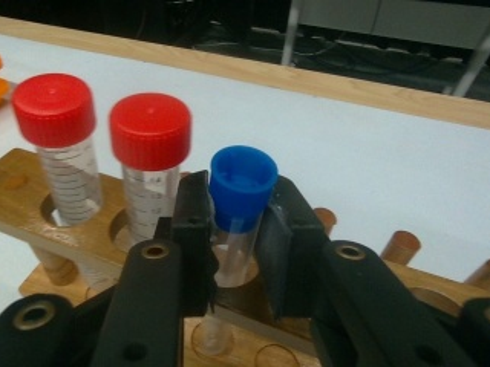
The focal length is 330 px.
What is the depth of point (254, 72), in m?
0.415
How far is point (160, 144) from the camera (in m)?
0.078
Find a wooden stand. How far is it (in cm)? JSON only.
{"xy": [3, 201], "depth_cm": 12.2}
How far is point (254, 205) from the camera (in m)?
0.075
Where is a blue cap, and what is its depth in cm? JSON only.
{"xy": [244, 168], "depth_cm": 7.9}
